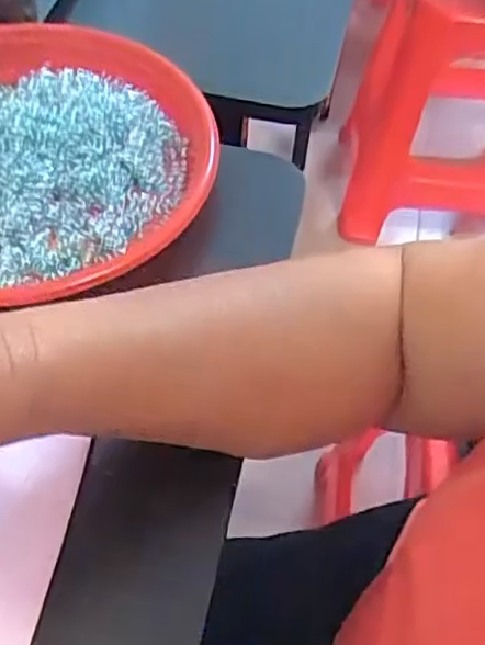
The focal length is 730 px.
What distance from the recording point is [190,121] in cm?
49.5

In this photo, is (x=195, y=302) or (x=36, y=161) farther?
(x=36, y=161)

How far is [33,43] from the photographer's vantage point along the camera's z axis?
49.8cm

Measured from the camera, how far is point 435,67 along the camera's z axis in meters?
1.303

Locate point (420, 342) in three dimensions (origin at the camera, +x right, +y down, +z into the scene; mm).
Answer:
(83, 9, 340)

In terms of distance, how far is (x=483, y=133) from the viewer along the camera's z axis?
1.586 m

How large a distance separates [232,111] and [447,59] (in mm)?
906

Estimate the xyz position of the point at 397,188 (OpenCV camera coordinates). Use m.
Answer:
(0.283, -0.246, 1.328)

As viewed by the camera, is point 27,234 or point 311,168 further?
point 311,168

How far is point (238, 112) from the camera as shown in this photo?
0.528 meters

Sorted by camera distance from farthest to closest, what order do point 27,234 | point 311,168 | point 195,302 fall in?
point 311,168, point 27,234, point 195,302

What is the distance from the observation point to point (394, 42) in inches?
47.40

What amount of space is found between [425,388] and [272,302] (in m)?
0.086

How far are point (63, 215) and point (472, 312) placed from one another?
9.20 inches

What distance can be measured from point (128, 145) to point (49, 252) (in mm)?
89

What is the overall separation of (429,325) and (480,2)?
3.080 feet

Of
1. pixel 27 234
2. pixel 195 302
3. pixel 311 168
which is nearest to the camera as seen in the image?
pixel 195 302

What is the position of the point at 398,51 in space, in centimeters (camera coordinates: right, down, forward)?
(26.1, -45.4, 121.5)

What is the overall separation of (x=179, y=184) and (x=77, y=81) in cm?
9.1

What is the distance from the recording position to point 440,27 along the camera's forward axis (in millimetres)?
1185

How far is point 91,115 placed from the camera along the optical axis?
0.444 meters

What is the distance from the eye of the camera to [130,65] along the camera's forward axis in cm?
49.6

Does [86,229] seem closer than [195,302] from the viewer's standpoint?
No
